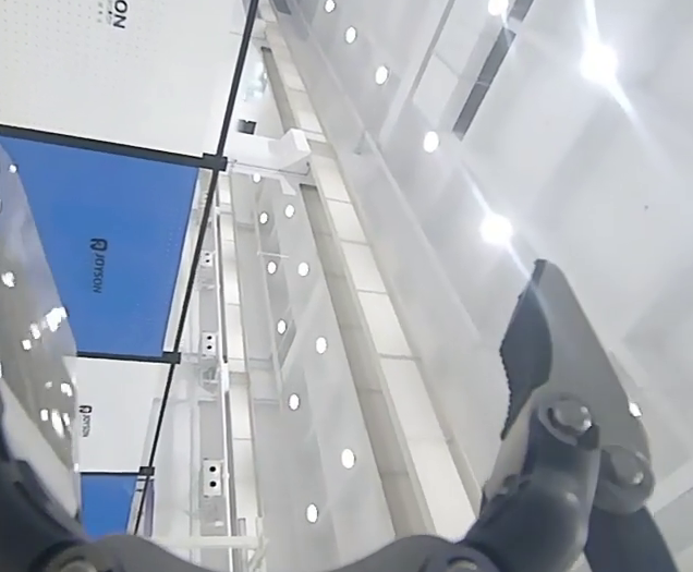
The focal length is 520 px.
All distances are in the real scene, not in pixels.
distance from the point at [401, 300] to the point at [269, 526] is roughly 15 feet
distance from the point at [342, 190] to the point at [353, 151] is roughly 3 feet
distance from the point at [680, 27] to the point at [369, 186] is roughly 19 feet
